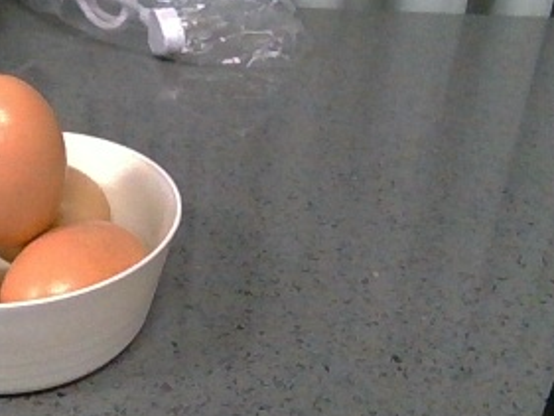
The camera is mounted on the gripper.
Q: Please tell me the depth of the top egg @ x=2, y=162 as seen from the camera.
A: Depth: 23.3 cm.
Q: Does the spot at x=170, y=158 appear closer to the camera than the spot at x=495, y=117 in this picture?
A: Yes
Q: Estimate the distance between the camera and the spot at x=32, y=395.
A: It's 24.4 cm away.
Q: closest to cam between the spot at x=399, y=135 and the spot at x=56, y=174?
A: The spot at x=56, y=174 is the nearer one.
Q: Depth reading at the spot at x=458, y=247?
A: The camera is 35.6 cm from the spot at x=458, y=247.
